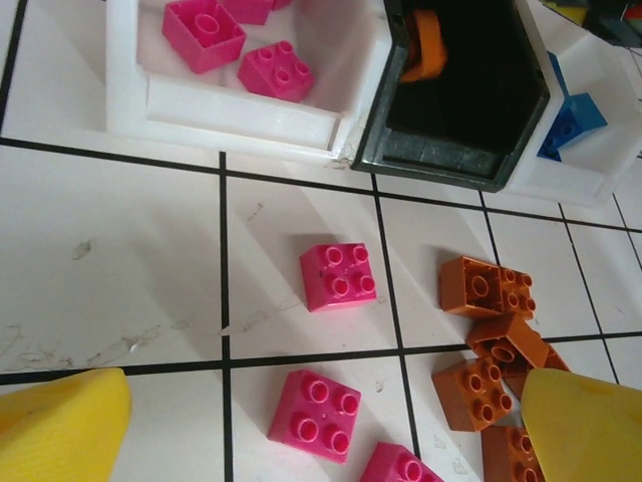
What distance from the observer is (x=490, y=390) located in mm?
219

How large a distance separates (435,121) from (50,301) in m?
0.275

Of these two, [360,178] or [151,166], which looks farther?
[360,178]

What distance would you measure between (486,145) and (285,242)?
0.523 ft

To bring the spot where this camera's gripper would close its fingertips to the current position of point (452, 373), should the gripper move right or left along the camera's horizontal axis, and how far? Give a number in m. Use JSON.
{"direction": "right", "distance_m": 0.073}

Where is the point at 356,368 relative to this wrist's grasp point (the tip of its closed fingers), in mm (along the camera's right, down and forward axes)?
(18, 32, 116)

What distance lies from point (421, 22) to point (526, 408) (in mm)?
231

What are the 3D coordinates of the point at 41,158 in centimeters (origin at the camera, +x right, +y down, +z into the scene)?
(-12.5, -3.8, 17.7)

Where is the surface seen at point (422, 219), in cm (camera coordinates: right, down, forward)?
(7.0, -1.6, 27.0)

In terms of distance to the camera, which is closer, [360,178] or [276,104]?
[276,104]

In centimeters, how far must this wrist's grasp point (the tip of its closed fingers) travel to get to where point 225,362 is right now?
10.1

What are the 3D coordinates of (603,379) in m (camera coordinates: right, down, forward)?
(0.214, 0.102, 0.295)

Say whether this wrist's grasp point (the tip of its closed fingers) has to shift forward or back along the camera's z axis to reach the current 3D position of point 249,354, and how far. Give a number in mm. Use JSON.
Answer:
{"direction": "forward", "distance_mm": 94}

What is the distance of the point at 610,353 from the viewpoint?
1.016ft

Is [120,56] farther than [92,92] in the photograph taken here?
No

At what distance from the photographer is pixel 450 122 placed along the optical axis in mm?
304

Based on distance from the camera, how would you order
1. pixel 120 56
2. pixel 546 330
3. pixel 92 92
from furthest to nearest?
pixel 546 330
pixel 92 92
pixel 120 56

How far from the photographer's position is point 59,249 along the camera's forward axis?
16.8 cm

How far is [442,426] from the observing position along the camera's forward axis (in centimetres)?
22.1

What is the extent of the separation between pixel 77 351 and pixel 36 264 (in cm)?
4.0

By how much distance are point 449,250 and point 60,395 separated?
9.46 inches

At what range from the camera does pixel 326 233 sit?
231 mm

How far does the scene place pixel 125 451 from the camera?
0.154m

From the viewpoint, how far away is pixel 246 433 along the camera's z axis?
0.175 m

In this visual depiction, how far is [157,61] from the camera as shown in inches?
8.55

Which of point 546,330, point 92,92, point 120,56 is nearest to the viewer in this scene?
point 120,56

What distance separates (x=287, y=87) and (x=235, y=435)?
183 millimetres
